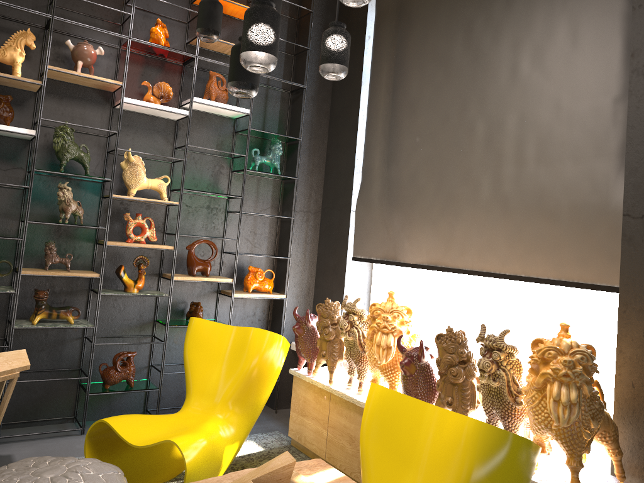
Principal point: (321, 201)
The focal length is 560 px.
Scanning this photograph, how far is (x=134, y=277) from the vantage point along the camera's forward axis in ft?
13.8

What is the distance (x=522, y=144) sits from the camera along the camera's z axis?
3.28 metres

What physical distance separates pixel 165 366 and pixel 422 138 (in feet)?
8.61

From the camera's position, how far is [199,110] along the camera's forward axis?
14.7ft

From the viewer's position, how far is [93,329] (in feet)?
12.4

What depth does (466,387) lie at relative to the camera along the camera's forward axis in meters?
2.66

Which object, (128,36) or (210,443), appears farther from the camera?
(128,36)

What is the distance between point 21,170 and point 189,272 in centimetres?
137

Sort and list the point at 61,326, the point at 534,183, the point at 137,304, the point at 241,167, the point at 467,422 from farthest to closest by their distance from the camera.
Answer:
1. the point at 241,167
2. the point at 137,304
3. the point at 61,326
4. the point at 534,183
5. the point at 467,422

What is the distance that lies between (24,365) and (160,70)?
2.32 metres

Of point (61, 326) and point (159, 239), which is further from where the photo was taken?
point (159, 239)

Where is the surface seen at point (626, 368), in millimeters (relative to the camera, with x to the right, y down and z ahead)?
(1330, 730, 2433)

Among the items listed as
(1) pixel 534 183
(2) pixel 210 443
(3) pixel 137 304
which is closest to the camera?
(2) pixel 210 443

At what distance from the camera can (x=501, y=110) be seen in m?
3.43

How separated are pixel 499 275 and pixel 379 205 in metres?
1.22

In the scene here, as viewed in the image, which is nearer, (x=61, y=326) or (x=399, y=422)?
(x=399, y=422)

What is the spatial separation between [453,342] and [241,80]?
5.23 feet

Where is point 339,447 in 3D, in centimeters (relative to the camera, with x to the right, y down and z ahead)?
(11, 150, 338)

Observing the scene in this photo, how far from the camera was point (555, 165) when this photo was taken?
3.08m

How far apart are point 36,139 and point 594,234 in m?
3.37

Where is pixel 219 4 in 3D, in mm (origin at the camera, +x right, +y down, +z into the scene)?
(-516, -995, 2809)

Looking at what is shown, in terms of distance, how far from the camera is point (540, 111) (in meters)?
3.20

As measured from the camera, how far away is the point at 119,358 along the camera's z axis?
3.92 m
